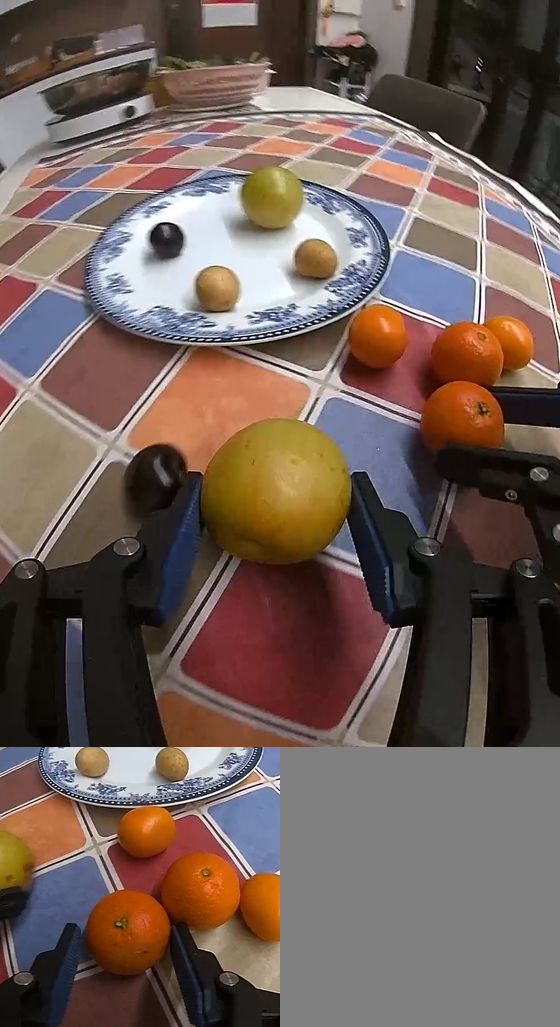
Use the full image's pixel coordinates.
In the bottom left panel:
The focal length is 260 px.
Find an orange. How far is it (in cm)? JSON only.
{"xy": [128, 931], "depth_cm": 10.7}
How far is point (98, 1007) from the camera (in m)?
0.12
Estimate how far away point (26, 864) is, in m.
0.14
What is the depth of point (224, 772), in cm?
18.0
